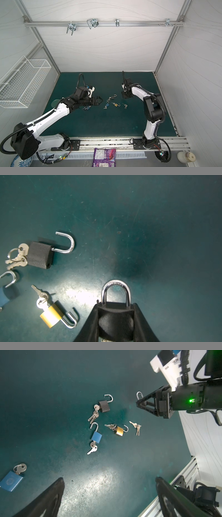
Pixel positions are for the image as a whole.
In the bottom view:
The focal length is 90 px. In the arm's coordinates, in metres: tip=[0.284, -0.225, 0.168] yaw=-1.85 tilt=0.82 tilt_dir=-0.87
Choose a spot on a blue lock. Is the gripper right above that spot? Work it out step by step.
Blue lock: at (11, 480)
Where the gripper would land: (74, 464)
Gap right in the image ≈ -0.107 m
Gap up in the image ≈ -0.017 m
Image right, in the arm's axes = (cos(yaw), sin(yaw)) = (cos(-1.85), sin(-1.85)) = (-0.276, -0.961)
Image up, in the arm's axes = (-sin(yaw), cos(yaw)) = (0.961, -0.276)
Move = gap right × image right + gap up × image up = -0.107 × (-0.276, -0.961) + (-0.017) × (0.961, -0.276) = (0.013, 0.108) m
New position = tip + move = (0.284, -0.225) + (0.013, 0.108) = (0.297, -0.117) m
Length of the move = √(0.013² + 0.108²) = 0.109 m
Lined up (within 0.02 m)? 0.109 ≥ 0.02, so no
